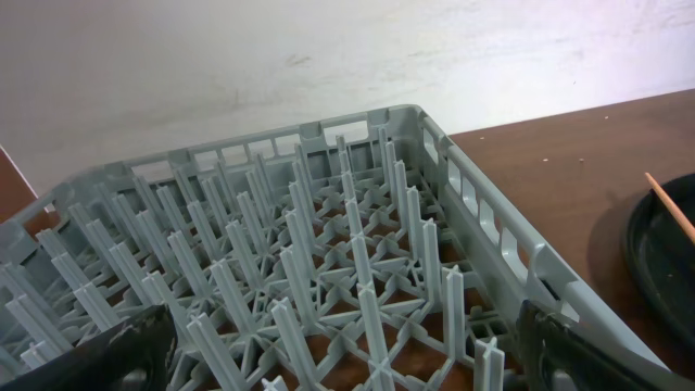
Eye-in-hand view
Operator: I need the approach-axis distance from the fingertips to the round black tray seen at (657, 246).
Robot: Still 7.4in.
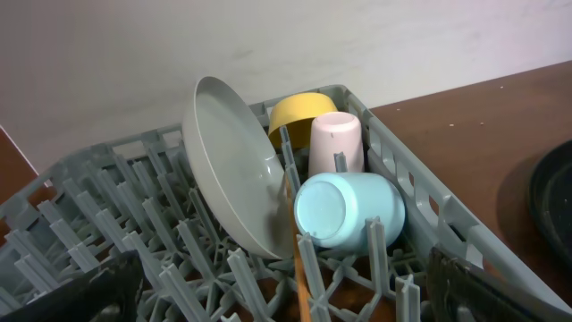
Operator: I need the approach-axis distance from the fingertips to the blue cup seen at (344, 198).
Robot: Still 4.3in.
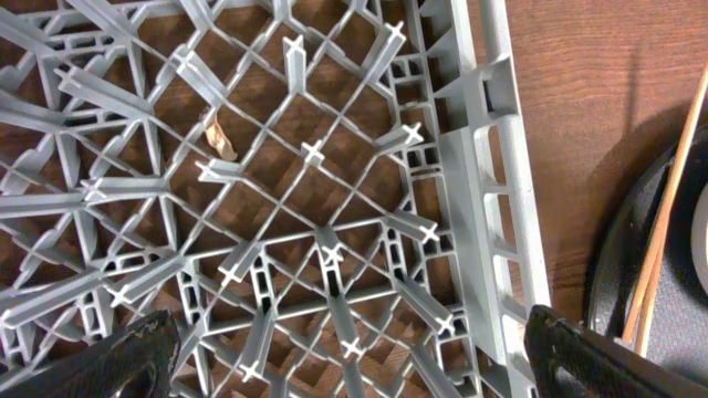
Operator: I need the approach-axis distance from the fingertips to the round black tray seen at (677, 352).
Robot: Still 6.3in.
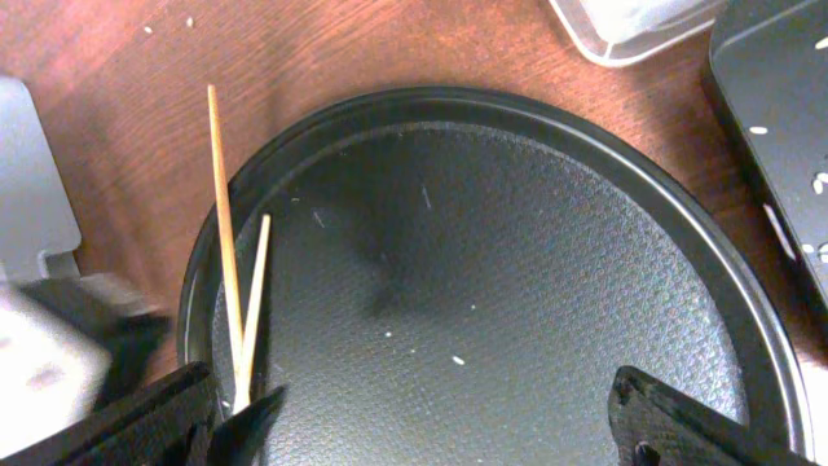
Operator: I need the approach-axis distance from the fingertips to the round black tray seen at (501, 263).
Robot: Still 5.1in.
